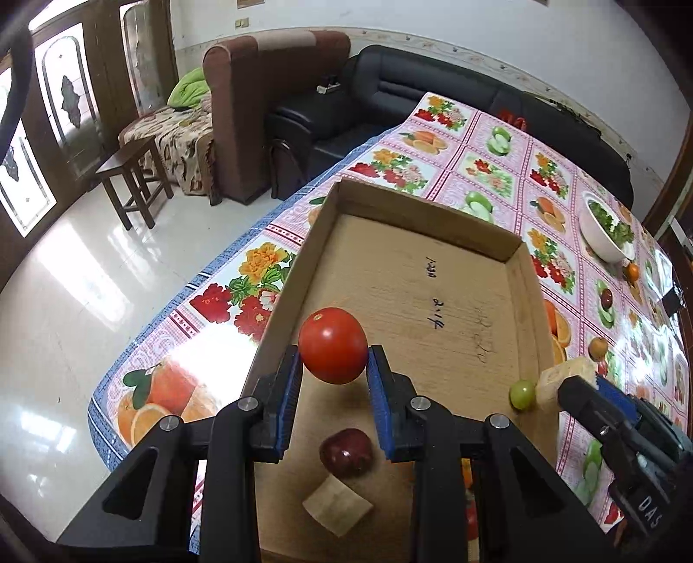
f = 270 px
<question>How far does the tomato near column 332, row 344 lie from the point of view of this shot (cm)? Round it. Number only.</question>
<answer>11</answer>
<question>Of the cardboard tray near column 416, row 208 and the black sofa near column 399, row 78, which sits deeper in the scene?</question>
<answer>black sofa</answer>
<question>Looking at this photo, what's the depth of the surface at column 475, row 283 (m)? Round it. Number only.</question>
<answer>0.23</answer>
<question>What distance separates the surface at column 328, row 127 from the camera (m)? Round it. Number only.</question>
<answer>1.10</answer>
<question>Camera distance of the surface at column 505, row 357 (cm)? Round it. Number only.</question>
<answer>19</answer>
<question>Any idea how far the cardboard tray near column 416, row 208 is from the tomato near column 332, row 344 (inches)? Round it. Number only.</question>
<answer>7</answer>
